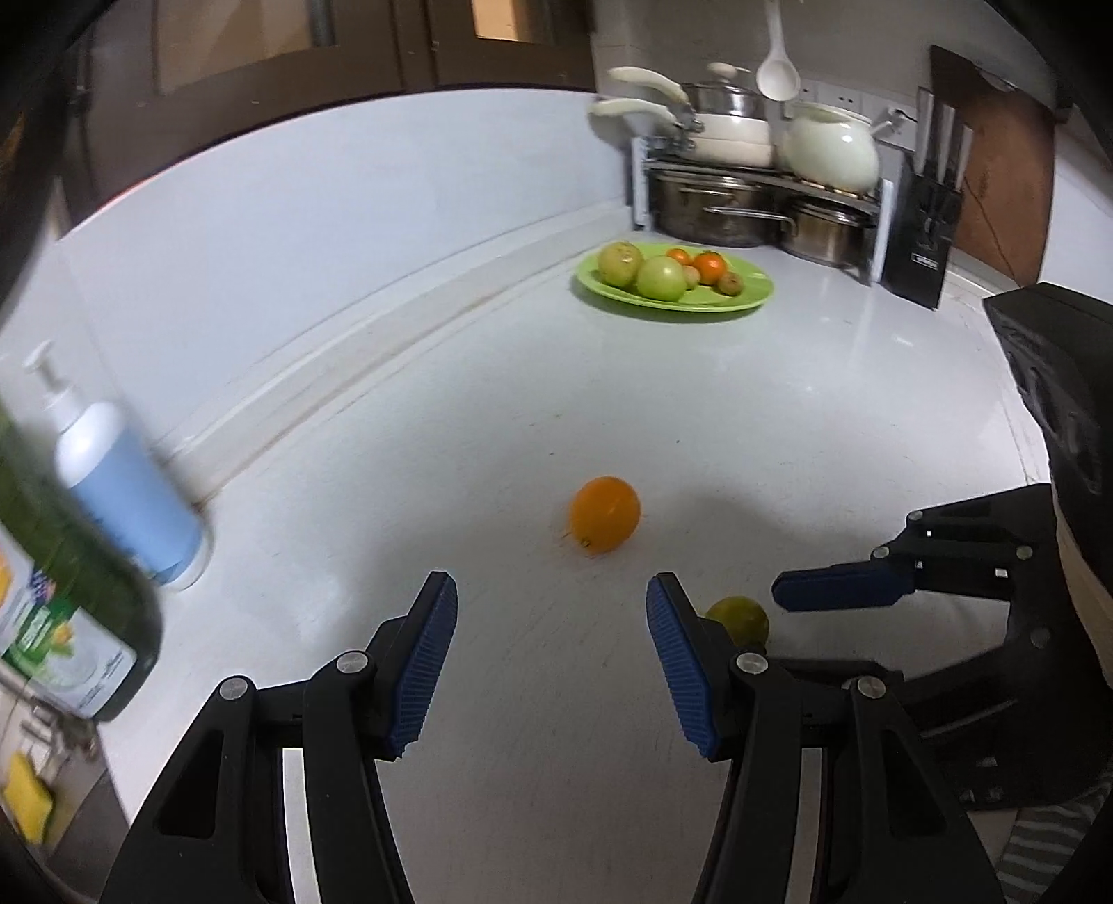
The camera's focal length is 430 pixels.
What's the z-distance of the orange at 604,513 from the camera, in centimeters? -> 19.1
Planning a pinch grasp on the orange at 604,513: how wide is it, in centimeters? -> 3.6
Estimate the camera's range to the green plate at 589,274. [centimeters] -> 43.2
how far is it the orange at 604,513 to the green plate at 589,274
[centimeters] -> 33.8
